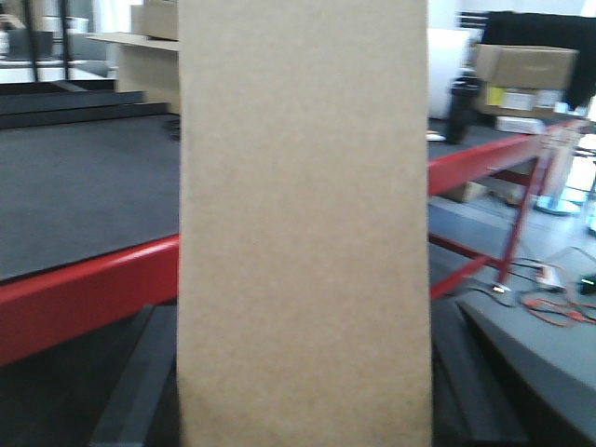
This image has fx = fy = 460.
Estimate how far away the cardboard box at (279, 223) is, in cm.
9.0
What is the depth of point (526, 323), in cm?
193.3
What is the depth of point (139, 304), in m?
0.730
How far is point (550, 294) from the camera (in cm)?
214.2
